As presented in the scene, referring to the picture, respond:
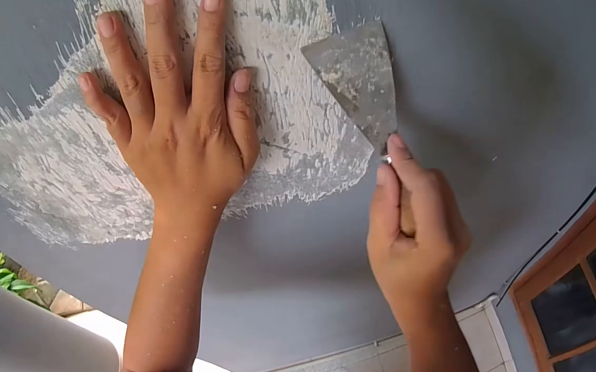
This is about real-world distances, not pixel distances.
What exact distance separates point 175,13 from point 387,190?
0.569ft

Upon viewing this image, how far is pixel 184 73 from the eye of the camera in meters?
0.181

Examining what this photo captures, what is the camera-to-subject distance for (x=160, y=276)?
0.251 meters

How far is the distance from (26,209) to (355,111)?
0.297 metres

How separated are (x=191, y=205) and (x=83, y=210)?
0.123 meters

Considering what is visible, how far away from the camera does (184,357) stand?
0.957 feet

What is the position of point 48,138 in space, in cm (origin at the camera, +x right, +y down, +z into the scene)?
(-17.9, -4.1, 18.3)

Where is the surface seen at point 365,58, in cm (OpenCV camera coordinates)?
(4.8, -8.7, 20.6)

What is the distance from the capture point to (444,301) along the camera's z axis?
0.809 ft

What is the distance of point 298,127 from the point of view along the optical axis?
25.7 centimetres

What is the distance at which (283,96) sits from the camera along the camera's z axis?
0.754 ft

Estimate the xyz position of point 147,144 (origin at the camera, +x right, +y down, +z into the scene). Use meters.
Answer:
(-0.097, -0.029, 0.194)

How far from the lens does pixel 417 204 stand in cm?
20.0

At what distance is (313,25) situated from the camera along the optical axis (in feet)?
0.629

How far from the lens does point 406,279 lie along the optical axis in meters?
0.216
